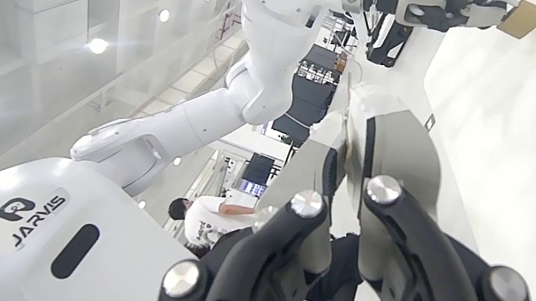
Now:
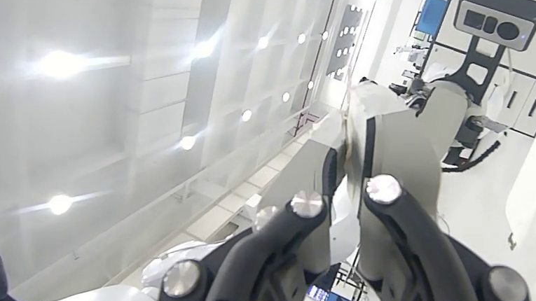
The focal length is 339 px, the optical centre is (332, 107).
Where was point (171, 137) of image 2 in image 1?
[76, 40]
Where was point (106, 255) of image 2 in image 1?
hidden
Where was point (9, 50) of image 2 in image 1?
out of view
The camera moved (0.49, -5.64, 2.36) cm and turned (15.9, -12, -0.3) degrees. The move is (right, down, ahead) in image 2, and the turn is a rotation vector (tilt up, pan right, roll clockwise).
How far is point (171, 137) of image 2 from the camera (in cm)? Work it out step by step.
Match in image 1: (76, 40)
Lens distortion: too large to triangulate
Depth by eye ~ 562.6 cm
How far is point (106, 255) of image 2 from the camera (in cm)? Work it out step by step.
Match in image 1: hidden, so can't triangulate
Depth by eye ~ 520.7 cm
